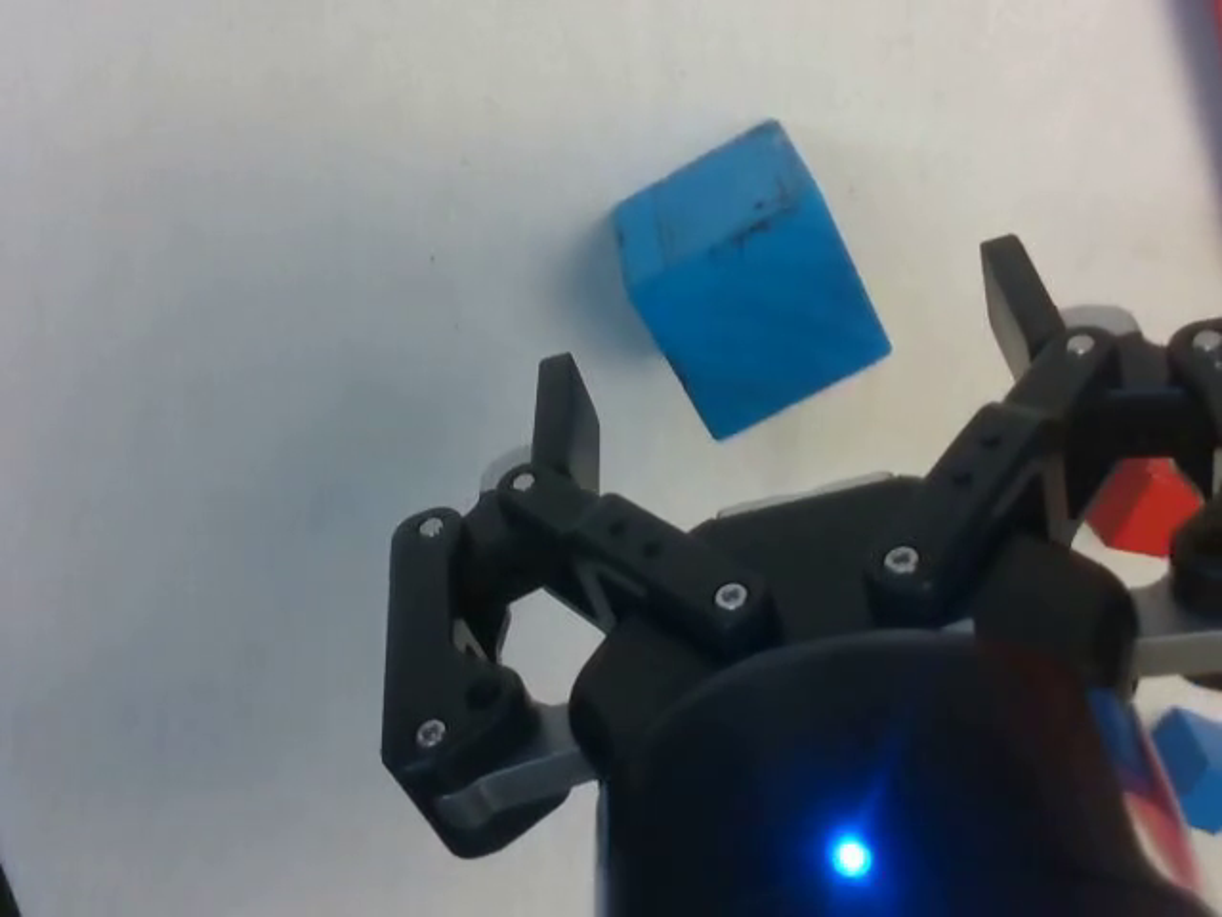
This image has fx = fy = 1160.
Width of the block at pixel (751, 277) please. Report lengths in centimeters.
Answer: 4.6 centimeters
What depth does the camera see the block at pixel (751, 277) at, in centimeters?
Answer: 25.2 centimeters
